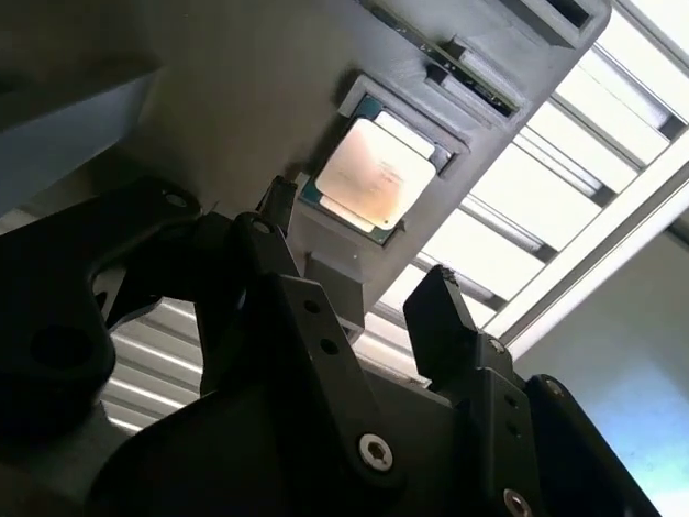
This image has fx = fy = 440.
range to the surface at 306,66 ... 7.0 inches
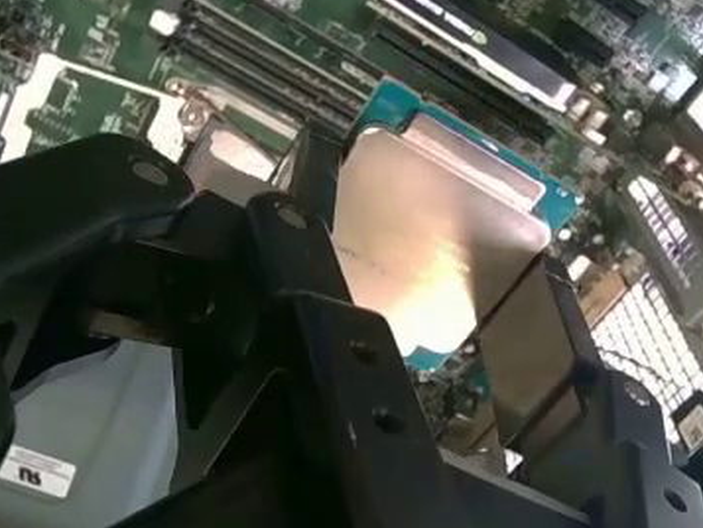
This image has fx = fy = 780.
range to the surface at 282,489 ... 3.1 inches
